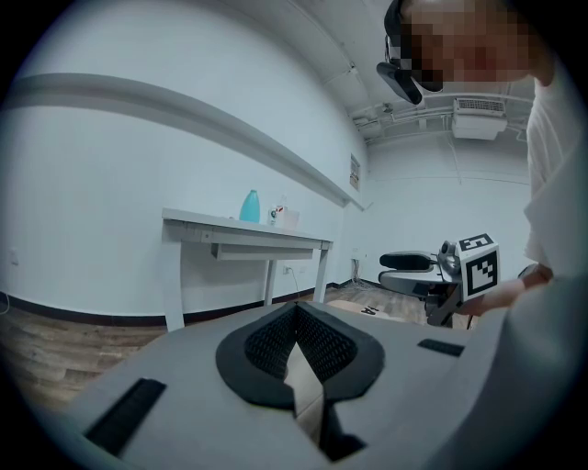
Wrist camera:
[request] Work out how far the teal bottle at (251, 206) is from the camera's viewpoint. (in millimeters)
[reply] 525 mm
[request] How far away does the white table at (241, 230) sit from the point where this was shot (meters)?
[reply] 0.419 m
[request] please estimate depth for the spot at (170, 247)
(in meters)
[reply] 0.279 m
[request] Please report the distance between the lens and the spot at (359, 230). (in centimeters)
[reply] 255.1 cm
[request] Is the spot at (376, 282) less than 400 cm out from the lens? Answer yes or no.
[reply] yes
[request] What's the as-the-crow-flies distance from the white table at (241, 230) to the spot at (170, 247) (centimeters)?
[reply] 20.5 cm
